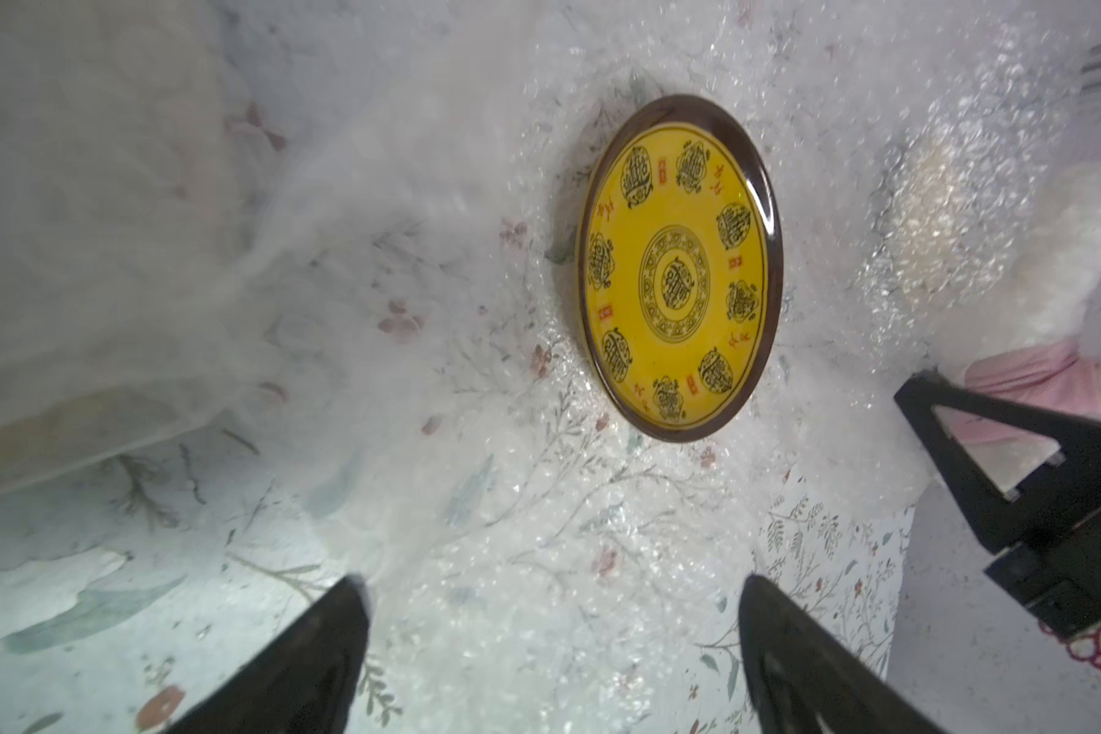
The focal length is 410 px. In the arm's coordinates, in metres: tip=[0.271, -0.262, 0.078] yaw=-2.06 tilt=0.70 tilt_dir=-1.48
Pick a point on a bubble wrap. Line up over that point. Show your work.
Bubble wrap: pixel (508, 508)
Going straight down, the gripper lands at: (450, 493)
Gap right in the picture ≈ 0.023 m
Gap up in the picture ≈ -0.011 m
Picture right, in the arm's axes = (cos(yaw), sin(yaw)) = (cos(-2.06), sin(-2.06)) = (-0.470, -0.883)
Picture up, in the arm's axes = (-sin(yaw), cos(yaw)) = (0.883, -0.470)
Move = gap right × picture right + gap up × picture up = 0.023 × (-0.470, -0.883) + (-0.011) × (0.883, -0.470) = (-0.021, -0.015) m
Goal = tip + move = (0.271, -0.262) + (-0.021, -0.015) = (0.250, -0.277) m
Length of the move = √((-0.021)² + (-0.015)²) = 0.026 m
Lined up already (within 0.02 m)? 0.026 ≥ 0.02, so no
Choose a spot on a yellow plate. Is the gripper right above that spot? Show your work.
Yellow plate: pixel (679, 266)
Going straight down, the gripper lands at: (450, 493)
Gap right in the picture ≈ 0.117 m
Gap up in the picture ≈ 0.084 m
Picture right, in the arm's axes = (cos(yaw), sin(yaw)) = (cos(-2.06), sin(-2.06)) = (-0.470, -0.883)
Picture up, in the arm's axes = (-sin(yaw), cos(yaw)) = (0.883, -0.470)
Move = gap right × picture right + gap up × picture up = 0.117 × (-0.470, -0.883) + 0.084 × (0.883, -0.470) = (0.019, -0.143) m
Goal = tip + move = (0.271, -0.262) + (0.019, -0.143) = (0.290, -0.405) m
Length of the move = √(0.019² + (-0.143)²) = 0.144 m
Lined up (within 0.02 m)? 0.144 ≥ 0.02, so no
